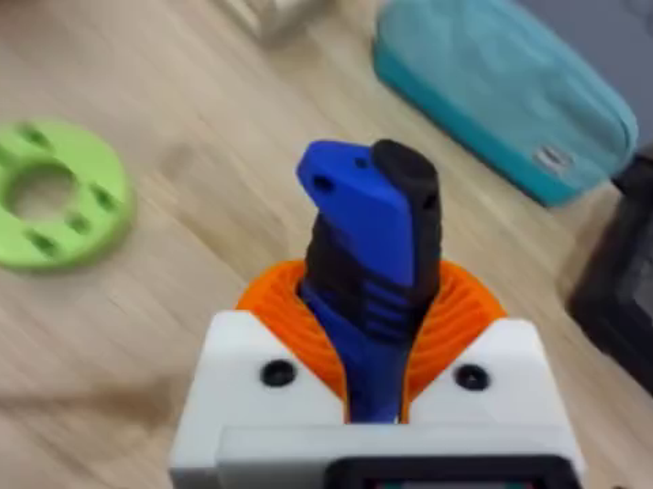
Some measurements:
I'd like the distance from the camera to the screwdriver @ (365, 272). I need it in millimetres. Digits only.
166
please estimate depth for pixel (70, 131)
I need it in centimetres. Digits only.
29.8
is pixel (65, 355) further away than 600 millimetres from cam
no
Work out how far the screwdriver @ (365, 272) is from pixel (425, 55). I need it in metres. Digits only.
0.267
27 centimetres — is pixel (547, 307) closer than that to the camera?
no
